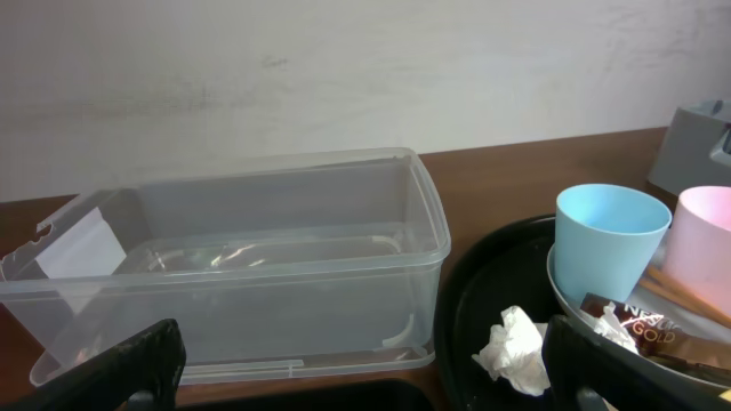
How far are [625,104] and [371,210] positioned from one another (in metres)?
0.531

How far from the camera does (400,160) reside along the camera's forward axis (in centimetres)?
38.1

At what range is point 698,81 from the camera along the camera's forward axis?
2.096ft

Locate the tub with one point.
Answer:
(251,263)

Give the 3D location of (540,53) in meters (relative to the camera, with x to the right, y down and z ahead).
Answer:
(0.276, -0.243, 0.583)

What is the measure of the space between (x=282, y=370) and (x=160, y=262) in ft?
0.717

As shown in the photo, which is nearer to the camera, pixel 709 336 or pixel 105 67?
pixel 709 336

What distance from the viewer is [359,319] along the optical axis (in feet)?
0.858

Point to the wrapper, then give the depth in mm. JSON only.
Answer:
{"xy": [628, 325], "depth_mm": 265}

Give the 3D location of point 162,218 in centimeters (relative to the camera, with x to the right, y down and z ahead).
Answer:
(-23.1, 1.4, 41.9)

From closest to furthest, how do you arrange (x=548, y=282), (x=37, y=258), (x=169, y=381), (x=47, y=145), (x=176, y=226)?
1. (x=169, y=381)
2. (x=37, y=258)
3. (x=548, y=282)
4. (x=176, y=226)
5. (x=47, y=145)

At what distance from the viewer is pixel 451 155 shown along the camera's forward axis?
624 mm

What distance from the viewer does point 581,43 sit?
0.585 meters

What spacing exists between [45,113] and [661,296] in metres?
0.781

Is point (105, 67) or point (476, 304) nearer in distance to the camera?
point (476, 304)

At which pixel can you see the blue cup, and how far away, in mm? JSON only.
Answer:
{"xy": [611, 240], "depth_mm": 266}

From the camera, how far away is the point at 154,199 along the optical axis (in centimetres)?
40.4

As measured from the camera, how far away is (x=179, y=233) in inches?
17.03

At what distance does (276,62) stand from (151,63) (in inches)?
6.91

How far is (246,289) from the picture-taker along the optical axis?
240 mm

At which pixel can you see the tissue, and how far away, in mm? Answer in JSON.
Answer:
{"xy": [512, 352], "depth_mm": 240}
